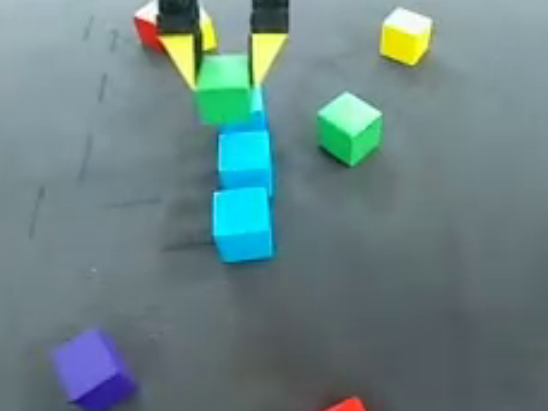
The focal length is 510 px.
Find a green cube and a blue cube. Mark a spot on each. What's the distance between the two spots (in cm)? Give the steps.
Green cube: pixel (349, 126), depth ~ 30.1 cm
Blue cube: pixel (243, 215), depth ~ 27.4 cm
Difference in the image plane ~ 8.4 cm
Depth difference = 30.1 - 27.4 = 2.7 cm
Distance = sqrt(difference in the image plane**2 + depth difference**2) = sqrt(8.4**2 + 2.7**2) = 8.8 cm
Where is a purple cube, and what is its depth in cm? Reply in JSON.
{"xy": [87, 361], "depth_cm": 23.6}
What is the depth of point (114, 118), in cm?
35.2
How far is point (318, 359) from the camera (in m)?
0.27
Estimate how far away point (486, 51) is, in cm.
38.0
